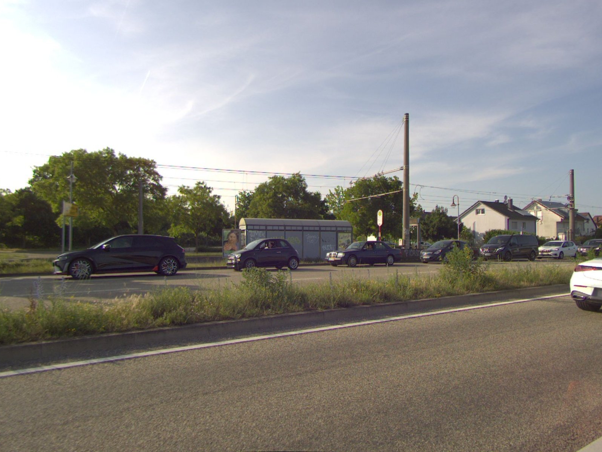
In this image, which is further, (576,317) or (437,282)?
(437,282)

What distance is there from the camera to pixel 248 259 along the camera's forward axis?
657 inches

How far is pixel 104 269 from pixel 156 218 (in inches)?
970

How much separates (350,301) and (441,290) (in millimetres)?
2602

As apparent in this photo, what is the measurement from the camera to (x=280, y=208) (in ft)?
127

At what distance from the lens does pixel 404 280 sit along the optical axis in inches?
313

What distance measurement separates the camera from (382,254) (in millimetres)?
21374

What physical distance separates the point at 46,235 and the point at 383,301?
68466 mm

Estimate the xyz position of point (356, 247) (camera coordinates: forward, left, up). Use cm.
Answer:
(2036, -303, -113)

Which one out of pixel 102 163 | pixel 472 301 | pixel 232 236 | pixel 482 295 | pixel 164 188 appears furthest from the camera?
pixel 164 188

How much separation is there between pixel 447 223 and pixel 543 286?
185 feet

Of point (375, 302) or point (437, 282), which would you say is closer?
point (375, 302)

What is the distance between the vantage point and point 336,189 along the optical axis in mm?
71084

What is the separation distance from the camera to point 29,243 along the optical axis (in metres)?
56.3

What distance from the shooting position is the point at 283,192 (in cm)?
3984

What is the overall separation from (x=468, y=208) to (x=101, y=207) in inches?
2793

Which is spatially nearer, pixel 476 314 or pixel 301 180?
pixel 476 314

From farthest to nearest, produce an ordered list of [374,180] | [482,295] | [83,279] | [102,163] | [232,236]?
[374,180]
[102,163]
[232,236]
[83,279]
[482,295]

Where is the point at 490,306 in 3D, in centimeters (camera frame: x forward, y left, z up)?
(754, -377, -155)

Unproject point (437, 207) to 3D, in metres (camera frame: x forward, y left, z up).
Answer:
(61.30, -22.18, 2.83)

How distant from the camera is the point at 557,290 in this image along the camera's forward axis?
20.8ft

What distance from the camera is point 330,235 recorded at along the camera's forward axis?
27.3 metres

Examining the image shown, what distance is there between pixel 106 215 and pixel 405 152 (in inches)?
1034
